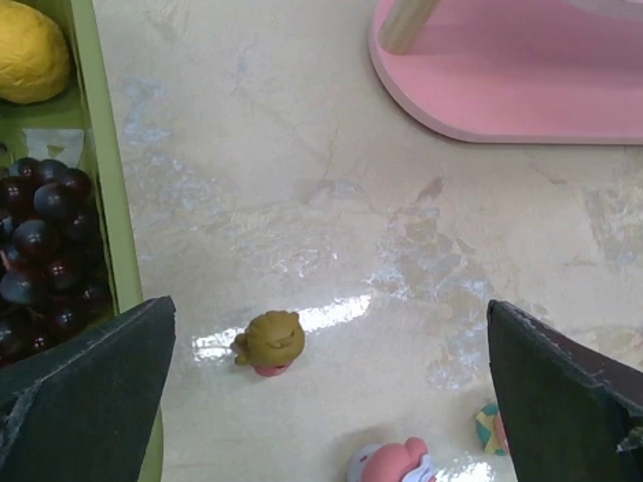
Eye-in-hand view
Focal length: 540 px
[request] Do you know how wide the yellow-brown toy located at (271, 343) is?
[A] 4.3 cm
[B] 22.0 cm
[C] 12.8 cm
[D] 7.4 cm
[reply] A
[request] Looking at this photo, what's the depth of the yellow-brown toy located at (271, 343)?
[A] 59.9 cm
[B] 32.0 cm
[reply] B
